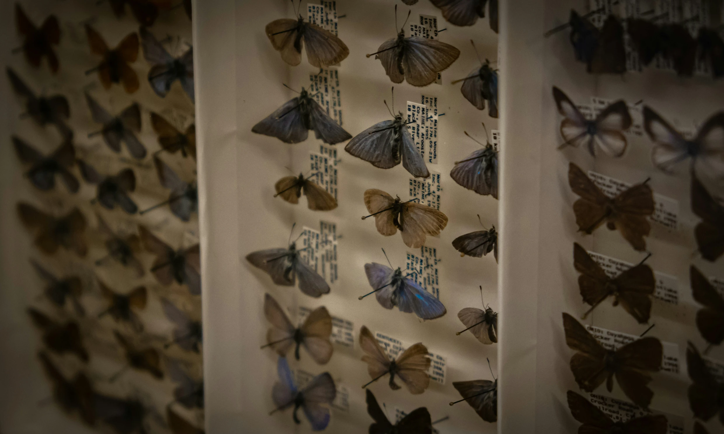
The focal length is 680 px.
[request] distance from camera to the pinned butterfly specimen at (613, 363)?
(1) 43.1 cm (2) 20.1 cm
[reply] (2) 20.1 cm
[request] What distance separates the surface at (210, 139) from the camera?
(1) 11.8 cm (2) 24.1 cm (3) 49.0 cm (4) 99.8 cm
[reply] (2) 24.1 cm
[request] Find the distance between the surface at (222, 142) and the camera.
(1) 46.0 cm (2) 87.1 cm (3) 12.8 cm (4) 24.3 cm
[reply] (4) 24.3 cm
